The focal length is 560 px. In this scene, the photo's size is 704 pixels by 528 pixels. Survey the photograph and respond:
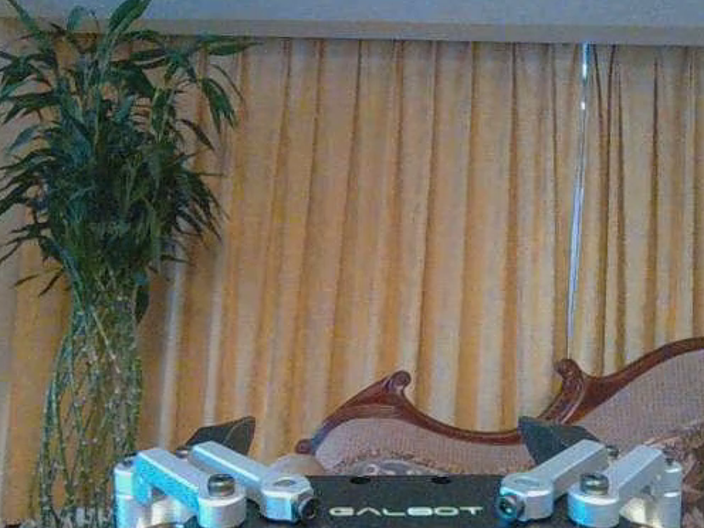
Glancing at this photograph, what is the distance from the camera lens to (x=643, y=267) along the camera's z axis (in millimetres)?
2355

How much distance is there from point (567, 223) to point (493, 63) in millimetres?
783

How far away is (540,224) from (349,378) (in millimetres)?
1045

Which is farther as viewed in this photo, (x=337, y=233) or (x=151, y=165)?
(x=337, y=233)

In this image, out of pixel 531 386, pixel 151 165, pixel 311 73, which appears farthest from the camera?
pixel 311 73

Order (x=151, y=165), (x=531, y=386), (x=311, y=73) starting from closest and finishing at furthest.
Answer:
(x=151, y=165), (x=531, y=386), (x=311, y=73)

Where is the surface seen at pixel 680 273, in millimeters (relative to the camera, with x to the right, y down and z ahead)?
(1396, 40, 2336)

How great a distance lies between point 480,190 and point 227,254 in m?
1.14

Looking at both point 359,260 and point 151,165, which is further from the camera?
point 359,260

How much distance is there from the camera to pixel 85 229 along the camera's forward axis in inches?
69.66

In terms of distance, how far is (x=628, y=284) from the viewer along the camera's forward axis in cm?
234.5

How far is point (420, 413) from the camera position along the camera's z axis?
184.5 centimetres

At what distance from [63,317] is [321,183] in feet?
4.26

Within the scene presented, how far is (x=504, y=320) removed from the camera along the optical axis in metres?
2.36

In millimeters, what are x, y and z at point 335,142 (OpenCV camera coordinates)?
(-71, -536, 2520)

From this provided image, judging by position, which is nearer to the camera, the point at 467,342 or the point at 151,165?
the point at 151,165

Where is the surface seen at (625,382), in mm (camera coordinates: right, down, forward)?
(905, 393, 1805)

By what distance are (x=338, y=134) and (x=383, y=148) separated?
0.21m

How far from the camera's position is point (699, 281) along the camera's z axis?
2337mm

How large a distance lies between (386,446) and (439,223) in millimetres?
1084

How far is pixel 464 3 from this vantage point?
7.081 feet

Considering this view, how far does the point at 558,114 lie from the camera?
243.8 centimetres

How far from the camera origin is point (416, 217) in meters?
2.44
